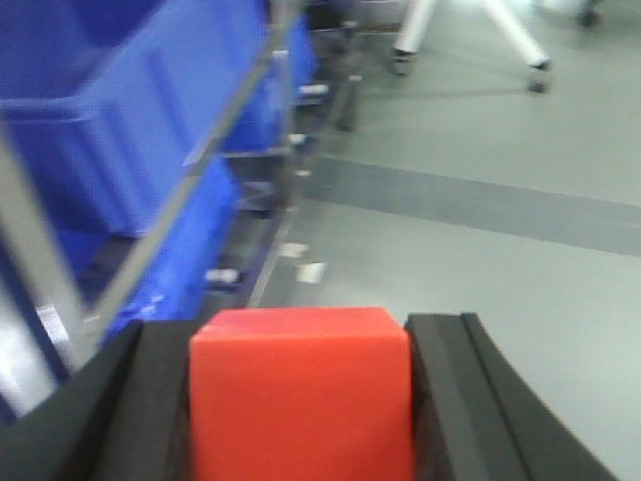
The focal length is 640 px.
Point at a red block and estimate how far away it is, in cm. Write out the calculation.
Position in the image: (301, 391)
Endpoints: (191, 424), (409, 421)
Size in the image = √((409 − 191)² + (424 − 421)²) = 218 px
True size ≈ 3.4 cm
Depth = focal length × true size ÷ size in the image = 640 × 3.4 ÷ 218 = 10.0 cm
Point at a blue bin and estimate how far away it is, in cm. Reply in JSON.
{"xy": [141, 59], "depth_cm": 66.1}
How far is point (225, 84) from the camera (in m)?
0.865
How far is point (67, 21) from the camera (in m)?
1.054
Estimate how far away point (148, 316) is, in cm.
98.2
